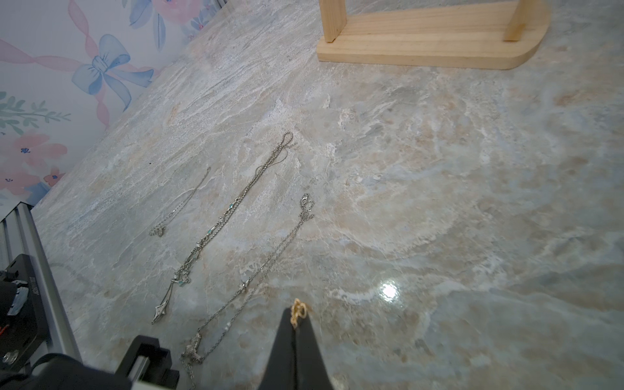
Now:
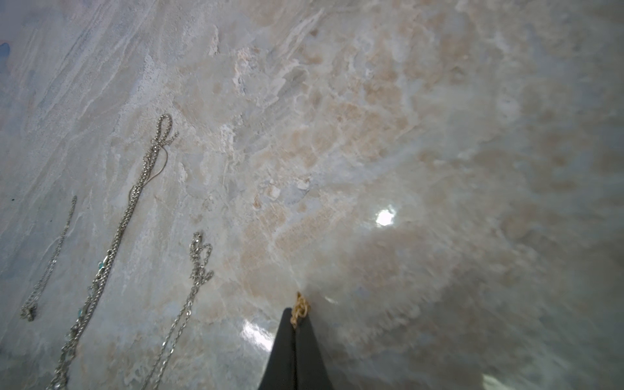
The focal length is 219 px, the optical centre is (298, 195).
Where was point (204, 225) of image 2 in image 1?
[310, 191]
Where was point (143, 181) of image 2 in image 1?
[268, 164]
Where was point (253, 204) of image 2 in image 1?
[345, 183]
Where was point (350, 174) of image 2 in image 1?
[404, 175]
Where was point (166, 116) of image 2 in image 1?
[289, 133]
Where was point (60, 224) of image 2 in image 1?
[193, 181]
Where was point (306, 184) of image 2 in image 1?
[378, 177]
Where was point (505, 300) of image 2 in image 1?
[477, 234]
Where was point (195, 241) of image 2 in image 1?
[304, 198]
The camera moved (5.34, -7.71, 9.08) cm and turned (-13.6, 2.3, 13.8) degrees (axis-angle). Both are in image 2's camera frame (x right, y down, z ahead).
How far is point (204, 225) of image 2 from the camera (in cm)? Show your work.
Same point in image 1: (310, 191)
Lens distortion: small
With the camera's turn undone = (310, 191) rotated by (13.6, -2.3, -13.8) degrees = (294, 137)
Shift in x = 294 - 204 = 90 px
Pixels from centre = 294 - 298 = -4 px
Depth = (focal length * move right - pixels from centre * move ahead) / shift = (219 * 5.34 - (-4) * 9.08) / 90 = (1169.46 - (-36.32)) / 90 = 1205.78 / 90 = 13.4 cm
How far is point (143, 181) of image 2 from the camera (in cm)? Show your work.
Same point in image 1: (268, 164)
Lens distortion: small
With the camera's turn undone = (268, 164) rotated by (13.6, -2.3, -13.8) degrees = (243, 118)
Shift in x = 243 - 143 = 100 px
Pixels from centre = 243 - 298 = -55 px
Depth = (focal length * move right - pixels from centre * move ahead) / shift = (219 * 5.34 - (-55) * 9.08) / 100 = (1169.46 - (-499.4)) / 100 = 1668.86 / 100 = 16.7 cm
